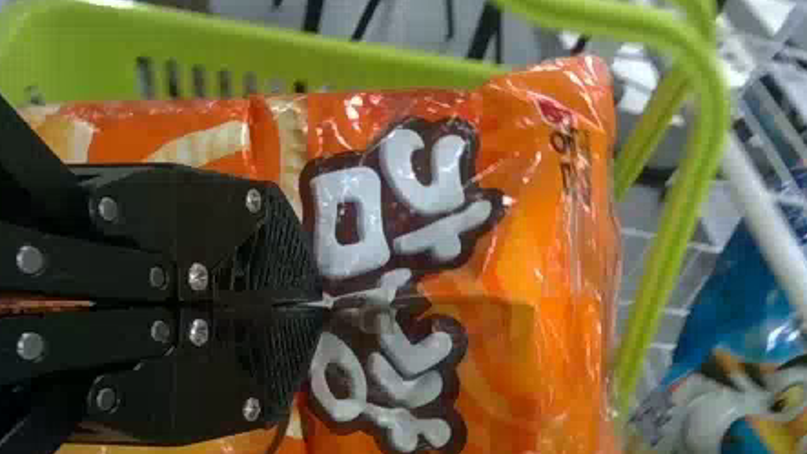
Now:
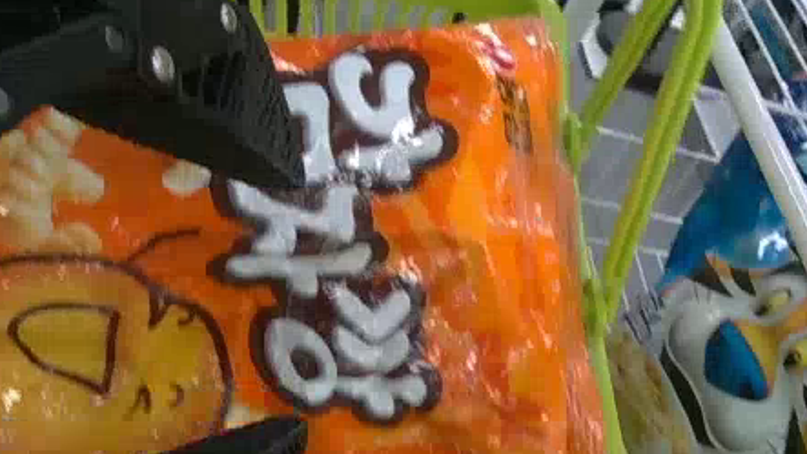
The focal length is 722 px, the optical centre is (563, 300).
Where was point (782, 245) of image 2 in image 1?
[793, 336]
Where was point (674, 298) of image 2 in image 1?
[684, 394]
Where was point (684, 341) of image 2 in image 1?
[696, 441]
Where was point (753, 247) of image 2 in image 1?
[763, 339]
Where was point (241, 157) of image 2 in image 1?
moved
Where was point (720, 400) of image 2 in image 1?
out of view
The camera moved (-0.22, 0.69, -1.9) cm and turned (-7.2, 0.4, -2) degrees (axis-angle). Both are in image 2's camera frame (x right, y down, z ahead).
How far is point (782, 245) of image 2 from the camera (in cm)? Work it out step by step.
Same point in image 1: (793, 336)
Lens distortion: small
Corrected for the turn = (793, 336) rotated by (7.2, -0.4, 2) degrees = (788, 253)
Disparity in y = 253 − 245 = 8 px, too small to triangulate
Estimated depth ≈ 43.4 cm
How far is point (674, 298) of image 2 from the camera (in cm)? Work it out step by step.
Same point in image 1: (684, 394)
Lens distortion: small
Corrected for the turn = (684, 394) rotated by (7.2, -0.4, 2) degrees = (676, 307)
Disparity in y = 307 − 298 = 9 px, too small to triangulate
Estimated depth ≈ 48.3 cm
